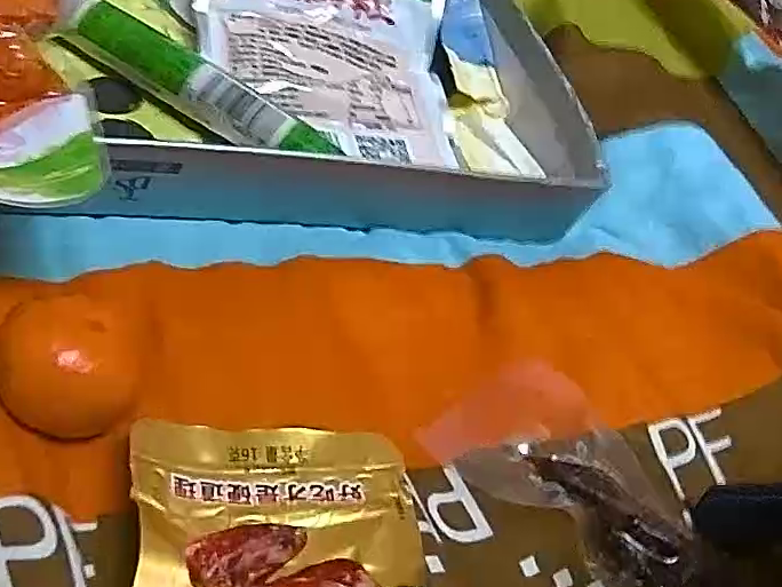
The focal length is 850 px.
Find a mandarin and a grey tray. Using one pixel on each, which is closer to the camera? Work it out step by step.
Mandarin: at (64, 370), depth: about 17.3 cm
Grey tray: at (218, 187), depth: about 22.7 cm
Depths: 17.3 < 22.7
Answer: mandarin
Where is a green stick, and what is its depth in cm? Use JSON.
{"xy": [197, 81], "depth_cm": 24.8}
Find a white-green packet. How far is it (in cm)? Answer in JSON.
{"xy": [321, 4], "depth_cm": 29.1}
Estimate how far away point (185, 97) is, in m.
0.25
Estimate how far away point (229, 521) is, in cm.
16.4
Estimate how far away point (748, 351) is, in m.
0.26
